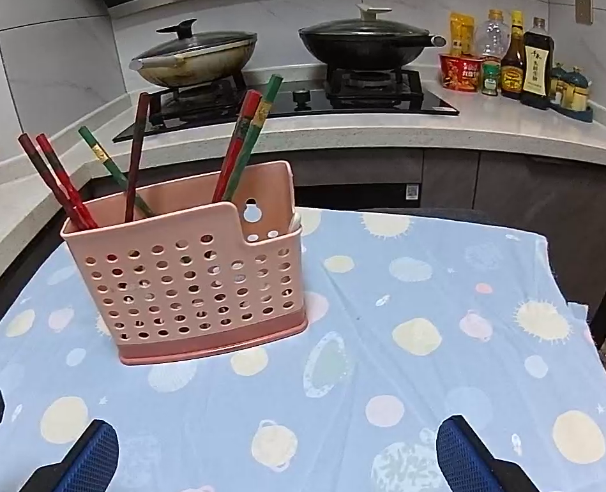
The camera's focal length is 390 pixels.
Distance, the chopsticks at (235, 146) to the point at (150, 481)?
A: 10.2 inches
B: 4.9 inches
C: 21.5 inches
A
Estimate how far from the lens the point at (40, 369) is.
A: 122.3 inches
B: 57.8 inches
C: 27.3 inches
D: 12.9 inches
D
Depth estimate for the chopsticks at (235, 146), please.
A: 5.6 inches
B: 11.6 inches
B
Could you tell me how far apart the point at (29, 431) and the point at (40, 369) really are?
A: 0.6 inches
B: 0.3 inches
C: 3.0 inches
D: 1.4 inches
C
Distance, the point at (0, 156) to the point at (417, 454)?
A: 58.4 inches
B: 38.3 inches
B
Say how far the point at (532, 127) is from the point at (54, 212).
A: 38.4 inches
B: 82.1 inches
A
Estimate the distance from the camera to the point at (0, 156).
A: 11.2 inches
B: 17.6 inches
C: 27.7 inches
C
